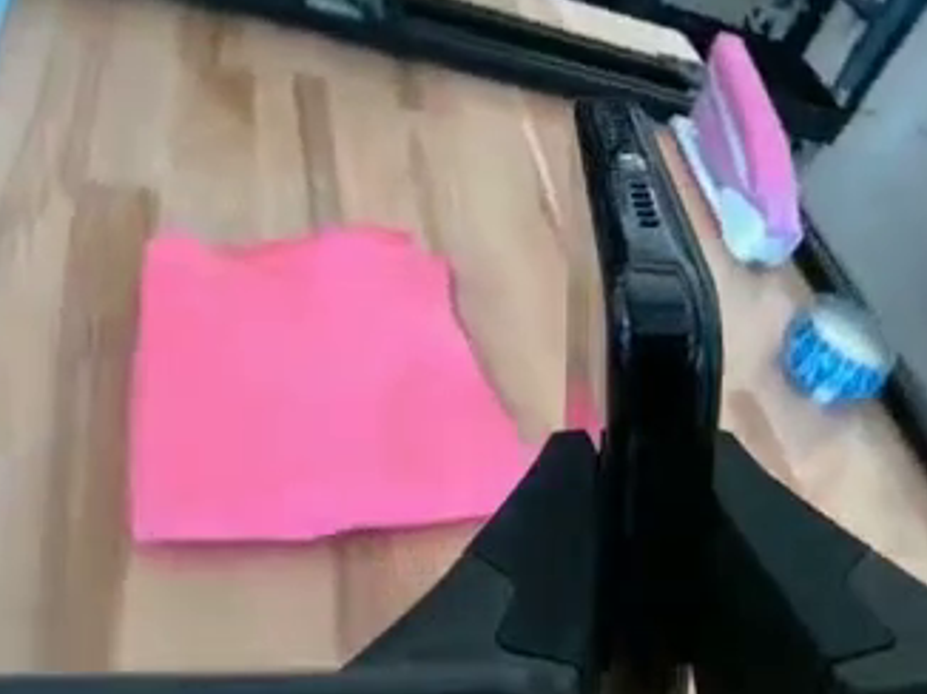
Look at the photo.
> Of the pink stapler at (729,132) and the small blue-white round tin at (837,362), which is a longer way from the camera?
The pink stapler.
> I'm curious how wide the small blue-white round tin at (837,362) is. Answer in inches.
roughly 2.2 inches
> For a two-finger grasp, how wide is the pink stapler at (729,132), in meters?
Something like 0.070 meters.
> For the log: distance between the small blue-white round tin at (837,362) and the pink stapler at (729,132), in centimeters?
approx 20.6 centimeters
